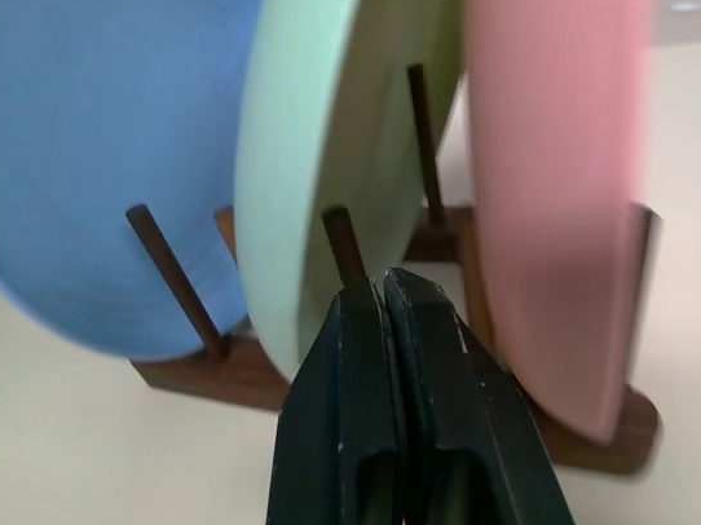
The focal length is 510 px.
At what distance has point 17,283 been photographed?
6.01 inches

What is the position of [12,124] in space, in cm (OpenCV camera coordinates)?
(-11.2, -4.5, 16.3)

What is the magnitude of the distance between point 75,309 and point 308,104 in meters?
0.129

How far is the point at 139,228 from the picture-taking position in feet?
0.601

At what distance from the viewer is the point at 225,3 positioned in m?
0.241

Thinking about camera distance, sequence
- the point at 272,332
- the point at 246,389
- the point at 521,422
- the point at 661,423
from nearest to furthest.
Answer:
the point at 521,422 → the point at 272,332 → the point at 661,423 → the point at 246,389

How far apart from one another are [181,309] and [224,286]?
1.07 inches

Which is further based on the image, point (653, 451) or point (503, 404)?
point (653, 451)

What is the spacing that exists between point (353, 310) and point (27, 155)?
14.9 centimetres

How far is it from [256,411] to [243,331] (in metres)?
0.038

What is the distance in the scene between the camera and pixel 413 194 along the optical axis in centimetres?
23.6

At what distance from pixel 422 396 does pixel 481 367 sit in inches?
0.43

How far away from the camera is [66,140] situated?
18.0 cm

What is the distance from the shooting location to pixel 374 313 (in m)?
0.076

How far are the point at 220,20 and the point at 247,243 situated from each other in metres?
0.180

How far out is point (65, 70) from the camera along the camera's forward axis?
0.587 ft

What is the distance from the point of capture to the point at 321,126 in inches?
3.37

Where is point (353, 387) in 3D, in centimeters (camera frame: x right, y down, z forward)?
(0.0, 1.6, 6.4)

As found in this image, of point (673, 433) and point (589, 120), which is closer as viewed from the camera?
point (589, 120)

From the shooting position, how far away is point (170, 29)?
0.218 m

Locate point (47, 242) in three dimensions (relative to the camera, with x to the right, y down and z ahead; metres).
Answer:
(-0.104, -0.007, 0.170)

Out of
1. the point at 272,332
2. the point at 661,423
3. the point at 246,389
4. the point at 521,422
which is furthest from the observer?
the point at 246,389
